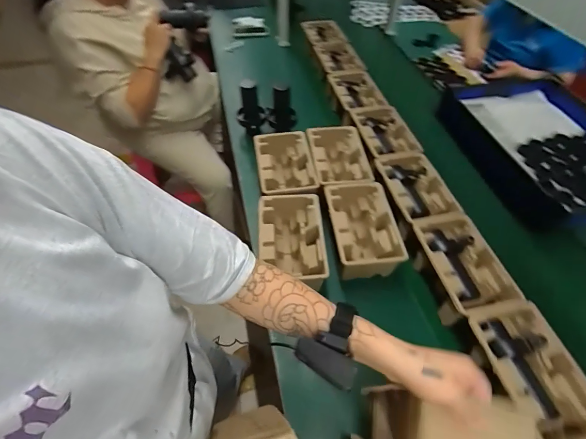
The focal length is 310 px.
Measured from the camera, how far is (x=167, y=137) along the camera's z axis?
3.877ft

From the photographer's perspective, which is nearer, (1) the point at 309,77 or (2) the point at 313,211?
(2) the point at 313,211

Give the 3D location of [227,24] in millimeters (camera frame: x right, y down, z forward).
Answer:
(-293, -876, 1390)

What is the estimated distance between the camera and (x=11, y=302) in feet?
0.538

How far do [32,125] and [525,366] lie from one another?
31.15 inches

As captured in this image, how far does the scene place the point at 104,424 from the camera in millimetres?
206

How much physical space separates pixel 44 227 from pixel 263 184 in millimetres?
600

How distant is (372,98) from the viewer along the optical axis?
1.038 metres

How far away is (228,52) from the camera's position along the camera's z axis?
134.1 centimetres

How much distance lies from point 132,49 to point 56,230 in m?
0.969

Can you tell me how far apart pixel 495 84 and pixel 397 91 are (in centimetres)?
37.3

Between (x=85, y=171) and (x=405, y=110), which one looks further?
(x=405, y=110)

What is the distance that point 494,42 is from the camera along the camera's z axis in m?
1.334

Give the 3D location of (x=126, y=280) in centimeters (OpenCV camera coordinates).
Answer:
(-12.8, 4.7, 23.8)

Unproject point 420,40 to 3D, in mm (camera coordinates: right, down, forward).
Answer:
(602, -849, 1466)

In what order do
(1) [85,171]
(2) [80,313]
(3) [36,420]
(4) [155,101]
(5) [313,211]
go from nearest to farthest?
(3) [36,420], (2) [80,313], (1) [85,171], (5) [313,211], (4) [155,101]

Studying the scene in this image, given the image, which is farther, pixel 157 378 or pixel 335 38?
pixel 335 38

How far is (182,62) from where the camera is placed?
1014 mm

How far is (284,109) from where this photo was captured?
982 mm

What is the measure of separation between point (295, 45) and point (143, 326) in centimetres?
133.8

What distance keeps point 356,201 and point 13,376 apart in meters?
0.741

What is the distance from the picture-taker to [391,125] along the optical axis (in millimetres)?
937

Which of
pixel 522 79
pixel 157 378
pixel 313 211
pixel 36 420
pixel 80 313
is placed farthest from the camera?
pixel 522 79
